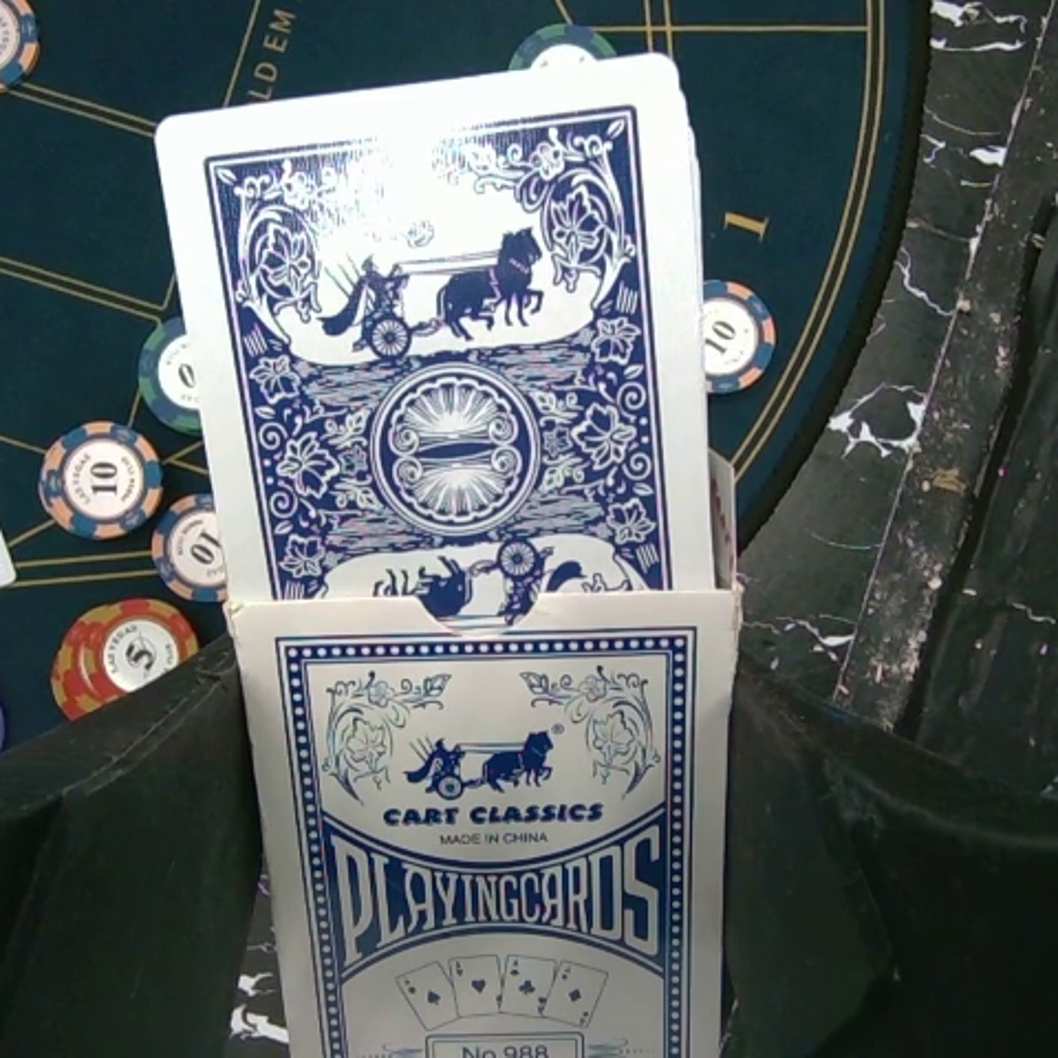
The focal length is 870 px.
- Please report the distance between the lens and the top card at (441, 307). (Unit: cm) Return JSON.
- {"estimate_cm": 10.7}
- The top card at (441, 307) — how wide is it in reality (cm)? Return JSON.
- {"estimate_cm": 6.2}
